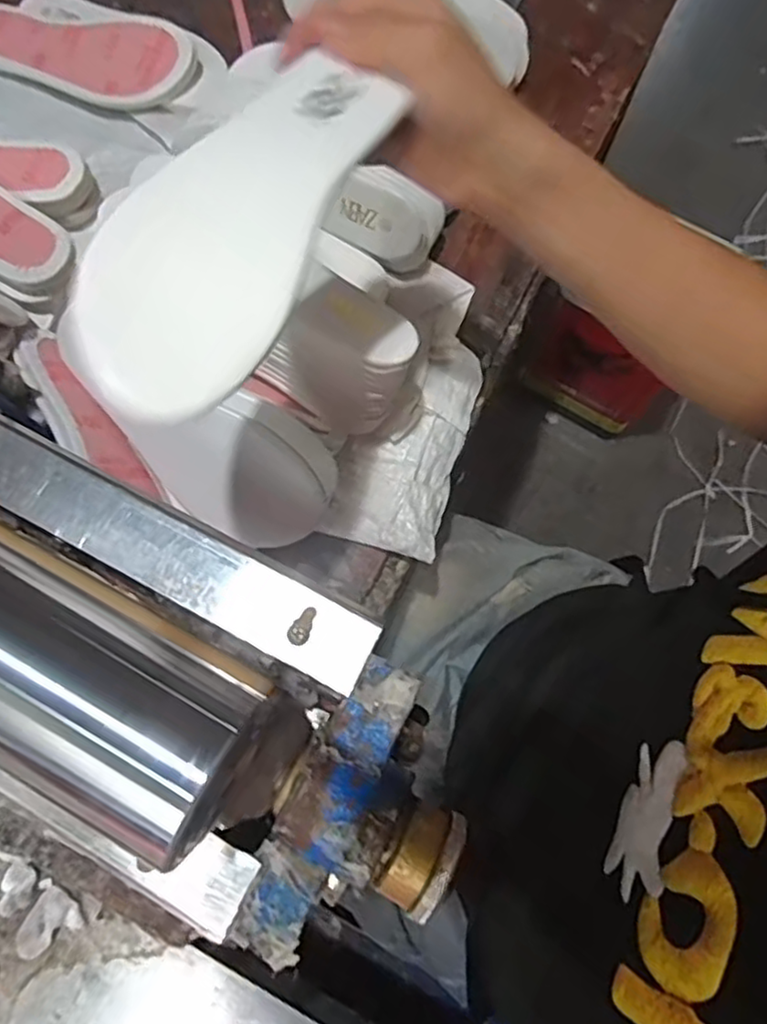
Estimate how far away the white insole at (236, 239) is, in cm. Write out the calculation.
Endpoints: (321, 51), (113, 410)
Actual span ≈ 18.2 cm
Span in pixels = √((321 − 113)² + (410 − 51)²) = 415 px
Focal length ≈ 670 px
Distance from the camera = focal length × actual span / span in pixels = 670 × 18.2 / 415 = 29.4 cm
